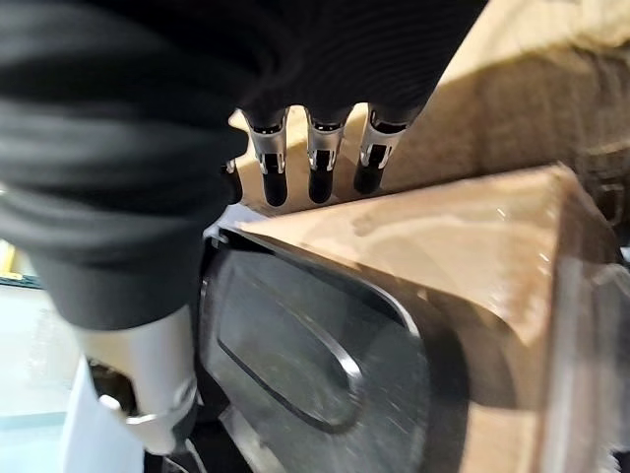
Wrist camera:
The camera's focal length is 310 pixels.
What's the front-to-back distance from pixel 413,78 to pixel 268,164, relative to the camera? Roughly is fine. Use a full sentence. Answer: The extra depth of pixel 268,164 over pixel 413,78 is 7 cm.
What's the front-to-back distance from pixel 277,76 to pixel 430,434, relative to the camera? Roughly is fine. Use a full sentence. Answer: The extra depth of pixel 430,434 over pixel 277,76 is 4 cm.
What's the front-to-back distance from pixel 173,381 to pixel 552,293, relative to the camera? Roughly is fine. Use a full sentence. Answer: The extra depth of pixel 552,293 over pixel 173,381 is 5 cm.
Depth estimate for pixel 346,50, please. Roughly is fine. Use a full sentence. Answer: Measured from the camera, pixel 346,50 is 6 cm away.
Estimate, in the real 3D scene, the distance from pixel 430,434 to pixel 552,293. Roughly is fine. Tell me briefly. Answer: Straight-line distance, pixel 430,434 to pixel 552,293: 7 cm.
